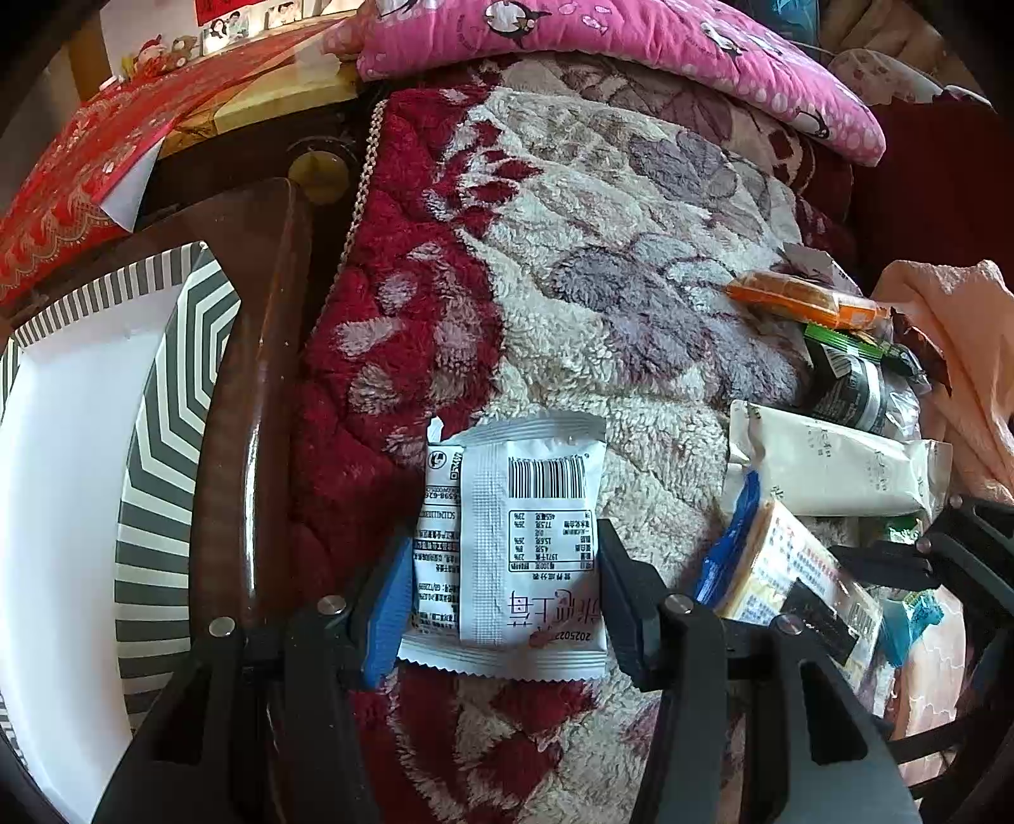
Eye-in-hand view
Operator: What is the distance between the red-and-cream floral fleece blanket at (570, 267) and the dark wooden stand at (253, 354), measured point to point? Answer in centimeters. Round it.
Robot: 14 centimeters
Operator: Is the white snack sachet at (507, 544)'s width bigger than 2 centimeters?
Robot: yes
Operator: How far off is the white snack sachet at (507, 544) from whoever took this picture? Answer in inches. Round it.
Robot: 4 inches
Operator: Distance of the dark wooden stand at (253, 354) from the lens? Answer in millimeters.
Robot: 131 millimeters
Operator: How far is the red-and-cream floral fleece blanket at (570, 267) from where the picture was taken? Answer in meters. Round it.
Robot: 0.17 meters
